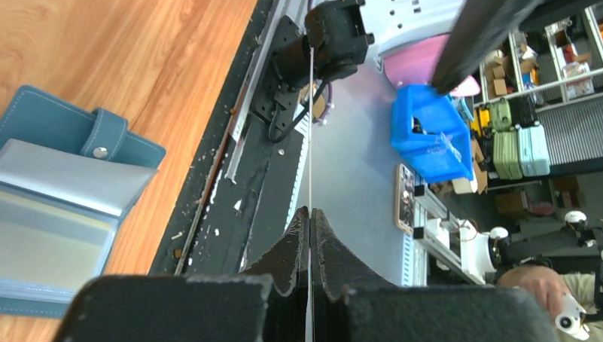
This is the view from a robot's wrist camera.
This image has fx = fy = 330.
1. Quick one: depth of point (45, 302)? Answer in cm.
About 24.1 centimetres
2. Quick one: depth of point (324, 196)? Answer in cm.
About 52.1 centimetres
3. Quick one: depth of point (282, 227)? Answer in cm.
About 43.9 centimetres
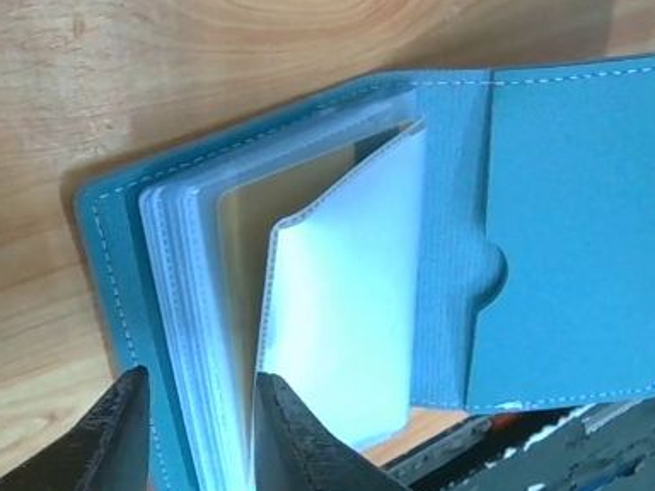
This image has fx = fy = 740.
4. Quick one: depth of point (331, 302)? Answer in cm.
About 17.2 centimetres
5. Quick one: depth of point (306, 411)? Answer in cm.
About 11.8 centimetres
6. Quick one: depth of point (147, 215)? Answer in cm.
About 14.2 centimetres
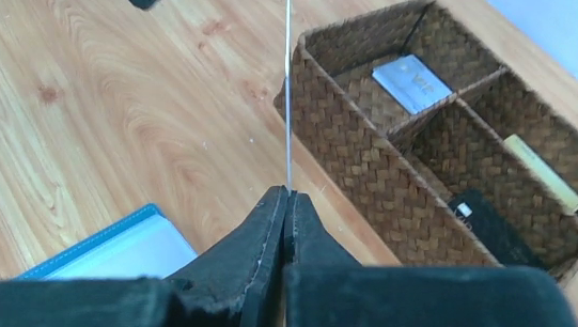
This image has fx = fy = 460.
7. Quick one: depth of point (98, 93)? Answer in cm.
About 37.3 centimetres
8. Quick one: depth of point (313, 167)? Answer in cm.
About 39.1 centimetres
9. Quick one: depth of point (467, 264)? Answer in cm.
About 30.5 centimetres
